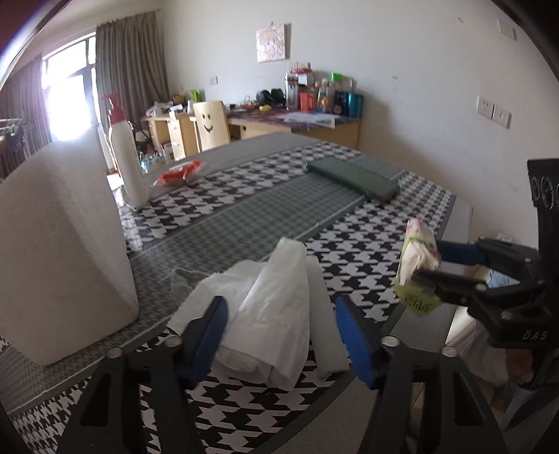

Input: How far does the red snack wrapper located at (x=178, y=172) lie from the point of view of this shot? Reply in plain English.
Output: Relative to the camera, the red snack wrapper located at (x=178, y=172) sits at a depth of 33.9cm.
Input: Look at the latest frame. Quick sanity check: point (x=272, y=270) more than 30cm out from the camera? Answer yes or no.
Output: No.
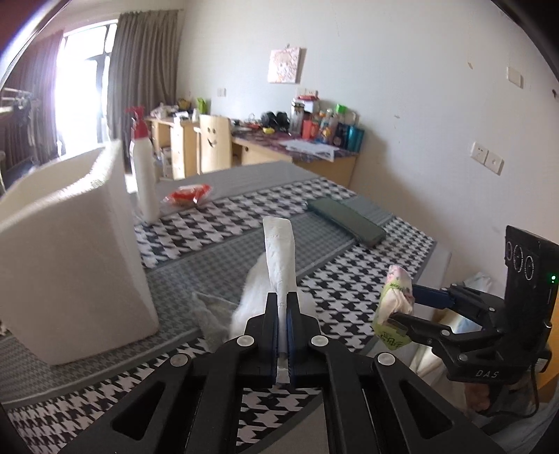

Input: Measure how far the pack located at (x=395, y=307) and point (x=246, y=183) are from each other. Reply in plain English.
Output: A string stretched from the pack located at (x=395, y=307) to point (x=246, y=183) would measure 44.4cm.
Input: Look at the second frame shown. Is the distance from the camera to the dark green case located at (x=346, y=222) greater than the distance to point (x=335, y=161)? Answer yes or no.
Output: No.
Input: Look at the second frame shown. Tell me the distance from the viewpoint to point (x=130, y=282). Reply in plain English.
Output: Seen from the camera, point (x=130, y=282) lies at a depth of 13.4cm.
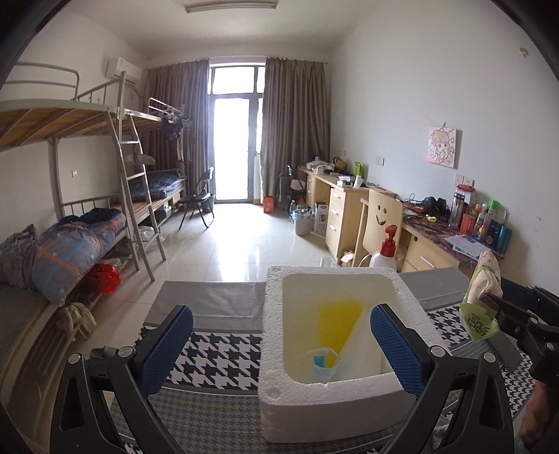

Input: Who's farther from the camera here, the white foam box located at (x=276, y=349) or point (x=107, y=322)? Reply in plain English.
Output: Of the white foam box located at (x=276, y=349) and point (x=107, y=322), the one with the larger depth is point (x=107, y=322).
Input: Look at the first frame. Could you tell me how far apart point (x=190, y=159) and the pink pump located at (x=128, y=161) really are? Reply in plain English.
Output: A string stretched from point (x=190, y=159) to the pink pump located at (x=128, y=161) would measure 22.2cm.
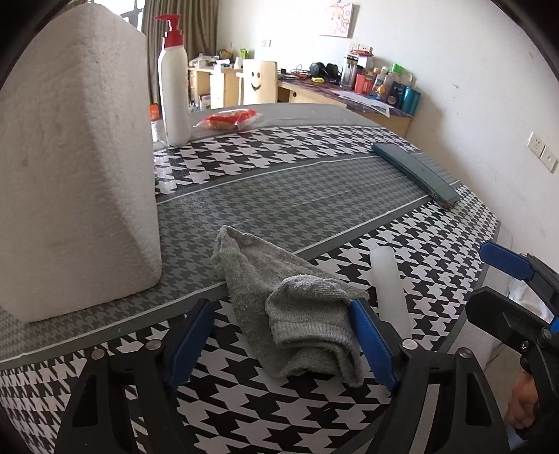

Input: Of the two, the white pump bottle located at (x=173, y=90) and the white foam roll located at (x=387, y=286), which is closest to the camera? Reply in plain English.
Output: Between the white pump bottle located at (x=173, y=90) and the white foam roll located at (x=387, y=286), the one that comes first in depth is the white foam roll.
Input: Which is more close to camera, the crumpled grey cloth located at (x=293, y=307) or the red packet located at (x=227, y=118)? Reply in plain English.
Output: From the camera's viewpoint, the closer of the crumpled grey cloth located at (x=293, y=307) and the red packet located at (x=227, y=118) is the crumpled grey cloth.
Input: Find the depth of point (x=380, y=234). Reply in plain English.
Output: The camera sees point (x=380, y=234) at a depth of 18.3cm.
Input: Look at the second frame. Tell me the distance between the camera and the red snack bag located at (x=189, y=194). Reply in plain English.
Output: The red snack bag located at (x=189, y=194) sits 37.9cm from the camera.
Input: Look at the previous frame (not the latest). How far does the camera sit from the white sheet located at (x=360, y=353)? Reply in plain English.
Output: From the lens, the white sheet located at (x=360, y=353) is about 23.2cm away.
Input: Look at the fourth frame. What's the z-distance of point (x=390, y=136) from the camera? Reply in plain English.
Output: The camera is separated from point (x=390, y=136) by 40.7cm.
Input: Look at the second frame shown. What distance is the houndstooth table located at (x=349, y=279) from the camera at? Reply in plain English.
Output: Looking through the camera, the houndstooth table located at (x=349, y=279) is about 28.7cm away.
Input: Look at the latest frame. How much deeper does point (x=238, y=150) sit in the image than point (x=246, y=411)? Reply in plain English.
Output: Taking point (x=246, y=411) as the reference, point (x=238, y=150) is farther away by 16.9cm.
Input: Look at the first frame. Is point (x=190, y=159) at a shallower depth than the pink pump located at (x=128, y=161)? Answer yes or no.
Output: No.
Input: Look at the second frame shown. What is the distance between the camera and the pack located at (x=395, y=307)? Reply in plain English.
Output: The pack located at (x=395, y=307) has a depth from the camera of 14.7cm.
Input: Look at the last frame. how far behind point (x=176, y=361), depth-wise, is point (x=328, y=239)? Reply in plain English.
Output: Relative to point (x=176, y=361), point (x=328, y=239) is further back by 10.6cm.
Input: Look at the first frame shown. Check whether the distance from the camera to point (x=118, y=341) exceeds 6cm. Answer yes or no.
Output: Yes.
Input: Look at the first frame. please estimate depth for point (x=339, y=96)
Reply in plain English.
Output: The depth of point (x=339, y=96) is 95.2cm.
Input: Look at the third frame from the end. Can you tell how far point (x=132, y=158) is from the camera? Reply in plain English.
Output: The distance from the camera to point (x=132, y=158) comes out to 25.7cm.
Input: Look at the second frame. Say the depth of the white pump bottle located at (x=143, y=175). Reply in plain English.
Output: From the lens, the white pump bottle located at (x=143, y=175) is about 27.5cm away.
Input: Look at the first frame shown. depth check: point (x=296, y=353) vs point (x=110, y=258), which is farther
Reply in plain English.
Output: Comparing how far point (x=296, y=353) and point (x=110, y=258) are from the camera, the farther is point (x=110, y=258).
